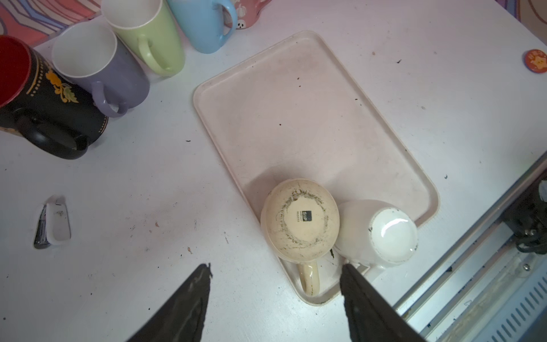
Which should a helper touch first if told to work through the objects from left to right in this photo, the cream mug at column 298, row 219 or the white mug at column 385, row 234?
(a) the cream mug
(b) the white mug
a
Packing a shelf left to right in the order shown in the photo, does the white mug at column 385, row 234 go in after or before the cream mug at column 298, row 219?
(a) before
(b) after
b
